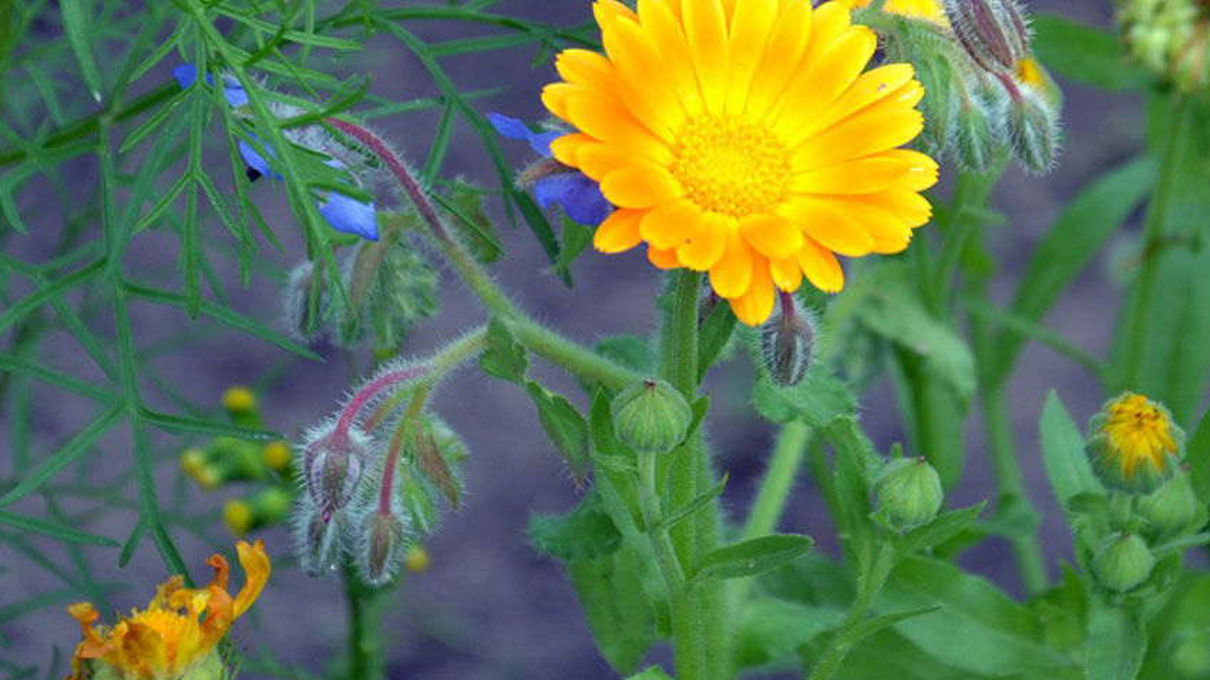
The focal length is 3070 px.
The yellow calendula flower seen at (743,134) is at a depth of thirty-eight centimetres.
